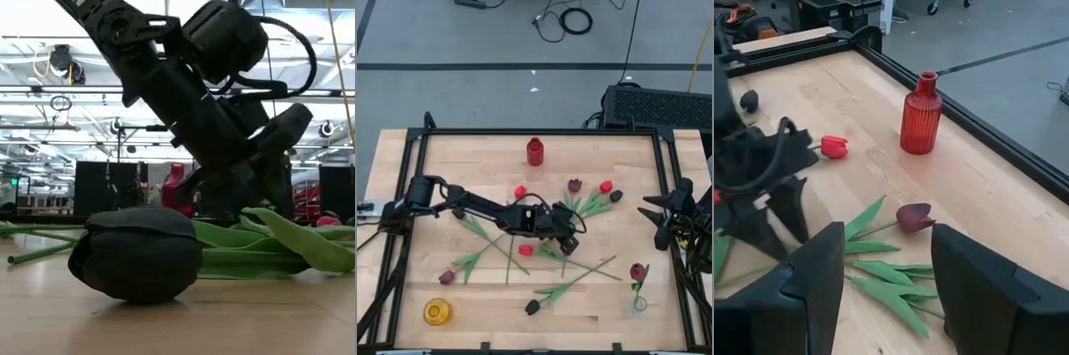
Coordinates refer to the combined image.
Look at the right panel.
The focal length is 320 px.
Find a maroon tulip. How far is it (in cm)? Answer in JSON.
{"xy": [915, 216], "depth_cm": 39.7}
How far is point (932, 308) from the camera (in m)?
0.343
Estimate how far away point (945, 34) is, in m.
3.236
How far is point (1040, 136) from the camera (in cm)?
198.8
